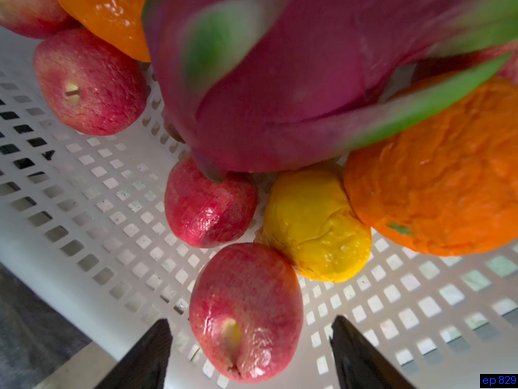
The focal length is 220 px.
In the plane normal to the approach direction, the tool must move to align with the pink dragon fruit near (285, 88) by 1.2 centimeters right and 8.7 centimeters up.
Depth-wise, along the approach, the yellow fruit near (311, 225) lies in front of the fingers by 2.9 centimeters.
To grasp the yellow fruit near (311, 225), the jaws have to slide right.
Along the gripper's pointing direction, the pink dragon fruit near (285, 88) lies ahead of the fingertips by 1.0 centimeters.
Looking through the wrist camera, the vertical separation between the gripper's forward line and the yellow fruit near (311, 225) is 3.0 centimeters up.
